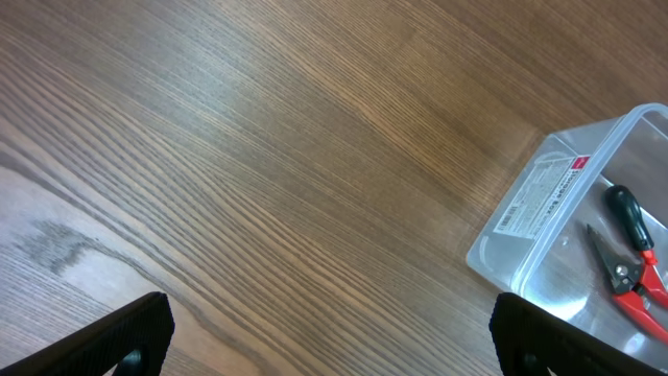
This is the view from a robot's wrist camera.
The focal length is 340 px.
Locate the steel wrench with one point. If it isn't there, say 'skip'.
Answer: skip
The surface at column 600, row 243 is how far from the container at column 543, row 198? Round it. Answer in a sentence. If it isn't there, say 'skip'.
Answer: The actual distance between the container at column 543, row 198 and the surface at column 600, row 243 is close to 15 centimeters.
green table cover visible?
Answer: no
